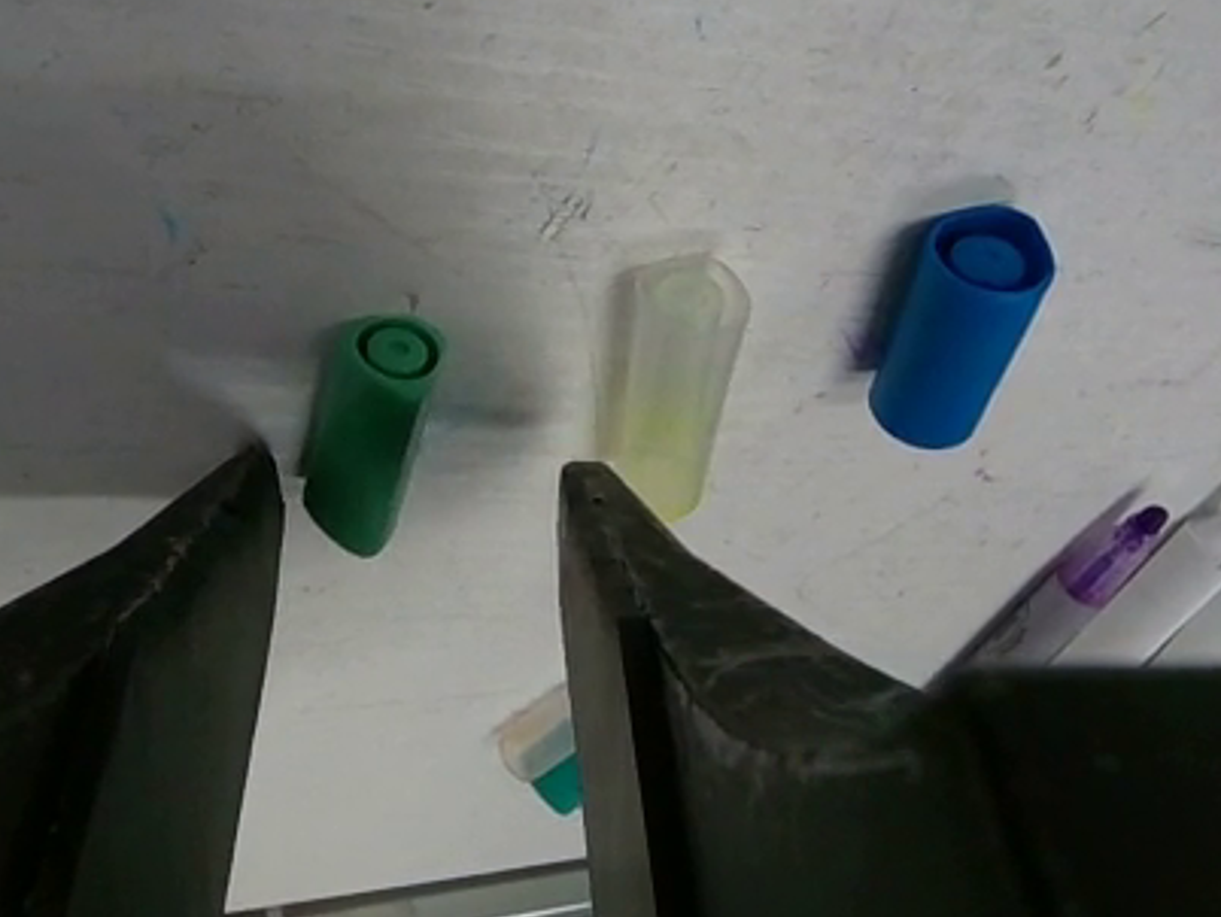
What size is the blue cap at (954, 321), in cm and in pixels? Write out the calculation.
Real size ≈ 3.3 cm
Edge pixels: (896, 438), (1011, 210)
Apparent size = √((1011 − 896)² + (438 − 210)²) = 255 px
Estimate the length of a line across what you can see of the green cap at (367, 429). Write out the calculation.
Real size ≈ 1.2 cm
Edge pixels: (315, 415), (417, 444)
Apparent size = √((417 − 315)² + (444 − 415)²) = 106 px
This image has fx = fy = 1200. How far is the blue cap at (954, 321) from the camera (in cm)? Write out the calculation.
Distance from the camera = focal length × real size ÷ apparent size = 1200 × 3.3 ÷ 255 = 15.5 cm
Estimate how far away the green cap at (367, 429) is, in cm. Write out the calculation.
Distance from the camera = focal length × real size ÷ apparent size = 1200 × 1.2 ÷ 106 = 13.6 cm
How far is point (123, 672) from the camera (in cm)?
8.2
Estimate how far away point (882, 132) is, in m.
0.133
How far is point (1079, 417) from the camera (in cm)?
19.5
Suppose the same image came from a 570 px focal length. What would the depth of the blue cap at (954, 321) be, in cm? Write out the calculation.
Distance from the camera = focal length × real size ÷ apparent size = 570 × 3.3 ÷ 255 = 7.4 cm
